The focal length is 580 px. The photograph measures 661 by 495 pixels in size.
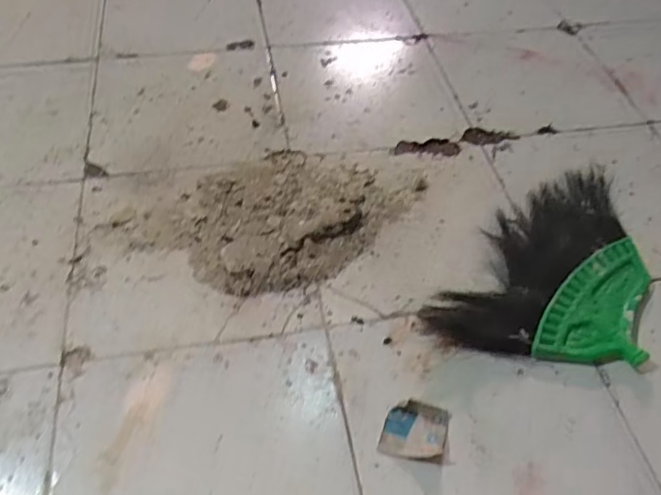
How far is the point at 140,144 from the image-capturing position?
886mm

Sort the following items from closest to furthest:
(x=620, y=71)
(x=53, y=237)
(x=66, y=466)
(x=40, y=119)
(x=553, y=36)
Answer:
(x=66, y=466) < (x=53, y=237) < (x=40, y=119) < (x=620, y=71) < (x=553, y=36)

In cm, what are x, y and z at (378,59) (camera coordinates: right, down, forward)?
(8.9, -35.1, 107.6)

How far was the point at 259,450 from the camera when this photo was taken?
59.1 cm

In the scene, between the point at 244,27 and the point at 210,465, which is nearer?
the point at 210,465

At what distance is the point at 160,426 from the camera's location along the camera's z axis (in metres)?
0.598

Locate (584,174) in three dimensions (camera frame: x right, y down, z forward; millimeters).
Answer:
(382, -110, 866)

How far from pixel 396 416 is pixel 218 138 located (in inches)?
20.01

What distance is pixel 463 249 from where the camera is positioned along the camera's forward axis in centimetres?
76.1

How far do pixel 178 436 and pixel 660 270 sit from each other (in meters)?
0.642

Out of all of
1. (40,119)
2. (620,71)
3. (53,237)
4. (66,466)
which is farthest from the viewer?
(620,71)

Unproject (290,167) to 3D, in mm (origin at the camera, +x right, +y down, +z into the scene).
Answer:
(-60, -119, 862)

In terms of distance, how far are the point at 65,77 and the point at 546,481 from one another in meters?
0.943

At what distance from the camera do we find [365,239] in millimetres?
769

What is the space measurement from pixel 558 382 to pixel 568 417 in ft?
0.144

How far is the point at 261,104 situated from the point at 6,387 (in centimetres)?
56.9

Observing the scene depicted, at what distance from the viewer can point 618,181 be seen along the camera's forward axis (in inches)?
34.12

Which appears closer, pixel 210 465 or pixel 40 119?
pixel 210 465

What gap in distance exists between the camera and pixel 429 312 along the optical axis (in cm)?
67.9

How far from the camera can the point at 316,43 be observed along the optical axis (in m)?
1.091

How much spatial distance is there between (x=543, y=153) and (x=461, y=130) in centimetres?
13.2

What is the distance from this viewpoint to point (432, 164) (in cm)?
88.4

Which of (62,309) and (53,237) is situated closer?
(62,309)
